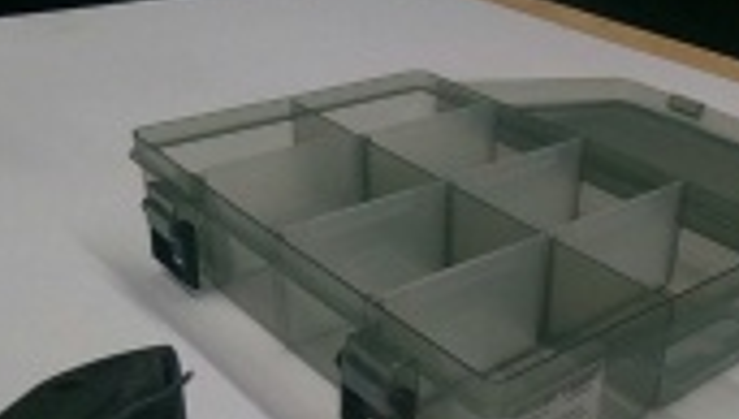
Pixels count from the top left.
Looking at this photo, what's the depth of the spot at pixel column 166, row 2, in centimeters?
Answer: 67.2 cm
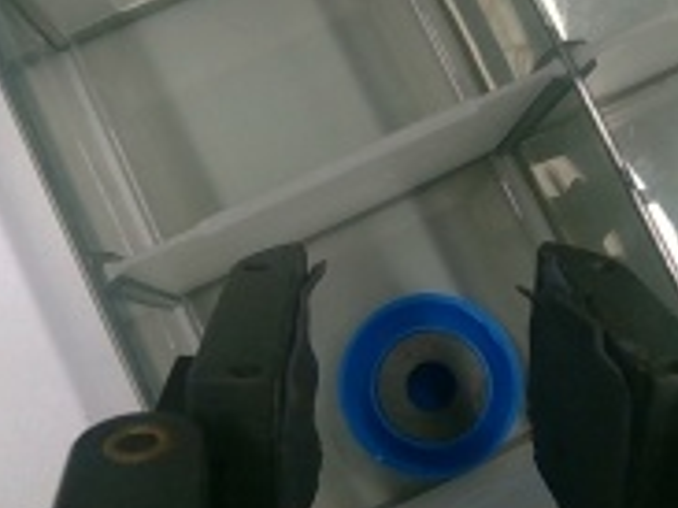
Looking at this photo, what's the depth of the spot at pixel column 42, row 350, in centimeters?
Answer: 13.4 cm
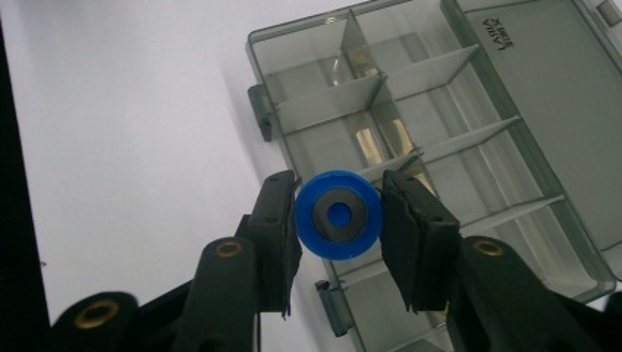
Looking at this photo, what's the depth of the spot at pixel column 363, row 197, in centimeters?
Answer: 9.1 cm
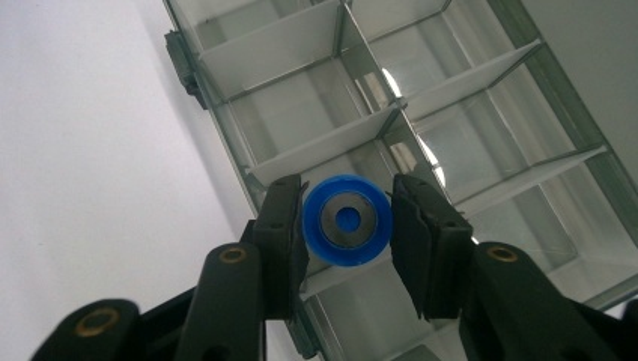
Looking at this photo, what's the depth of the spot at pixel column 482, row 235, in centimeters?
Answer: 15.6 cm
